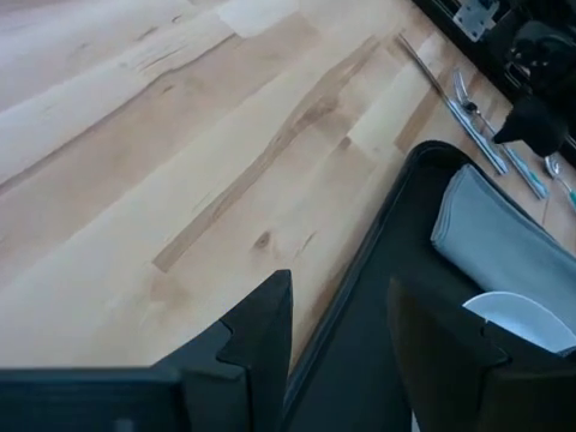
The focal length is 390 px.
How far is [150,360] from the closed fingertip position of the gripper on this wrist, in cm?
17.2

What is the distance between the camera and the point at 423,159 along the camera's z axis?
40.7 cm

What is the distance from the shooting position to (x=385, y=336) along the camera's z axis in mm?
310

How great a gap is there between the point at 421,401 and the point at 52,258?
8.96 inches

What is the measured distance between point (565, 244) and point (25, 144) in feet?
1.937

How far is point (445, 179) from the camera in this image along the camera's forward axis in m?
0.426

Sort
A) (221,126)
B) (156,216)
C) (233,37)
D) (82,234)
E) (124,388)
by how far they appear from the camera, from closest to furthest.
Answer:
(124,388) < (82,234) < (156,216) < (221,126) < (233,37)

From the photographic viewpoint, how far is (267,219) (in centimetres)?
30.9

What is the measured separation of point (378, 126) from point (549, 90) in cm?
18.8

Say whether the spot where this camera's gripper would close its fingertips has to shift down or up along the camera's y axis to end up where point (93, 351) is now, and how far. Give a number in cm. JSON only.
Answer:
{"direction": "down", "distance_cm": 5.7}

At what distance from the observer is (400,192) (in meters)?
0.363

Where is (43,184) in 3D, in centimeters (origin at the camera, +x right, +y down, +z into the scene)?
(-15.3, -2.0, 24.9)

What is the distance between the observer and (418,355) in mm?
82

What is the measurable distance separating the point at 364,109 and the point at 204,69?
0.173 metres

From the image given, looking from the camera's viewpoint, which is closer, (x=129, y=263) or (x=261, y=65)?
(x=129, y=263)

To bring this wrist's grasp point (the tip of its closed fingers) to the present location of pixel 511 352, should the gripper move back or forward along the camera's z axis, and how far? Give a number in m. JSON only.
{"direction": "back", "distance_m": 0.048}

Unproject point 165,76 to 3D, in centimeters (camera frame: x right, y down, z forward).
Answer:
(-10.0, -11.4, 32.2)

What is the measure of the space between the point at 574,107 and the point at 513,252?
170 mm

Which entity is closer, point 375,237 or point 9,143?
point 9,143

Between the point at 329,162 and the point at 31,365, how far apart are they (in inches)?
10.50

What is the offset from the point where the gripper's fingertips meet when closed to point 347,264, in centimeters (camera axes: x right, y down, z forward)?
(3.5, 2.1, 21.7)

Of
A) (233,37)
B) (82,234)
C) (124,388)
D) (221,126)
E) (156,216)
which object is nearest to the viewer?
(124,388)

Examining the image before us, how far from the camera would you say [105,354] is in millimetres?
225

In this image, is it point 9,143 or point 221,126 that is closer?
point 9,143

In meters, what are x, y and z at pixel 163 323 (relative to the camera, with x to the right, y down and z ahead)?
(-0.077, 0.067, 0.246)

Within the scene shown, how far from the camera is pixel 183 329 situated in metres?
0.249

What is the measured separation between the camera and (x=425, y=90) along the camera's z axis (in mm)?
491
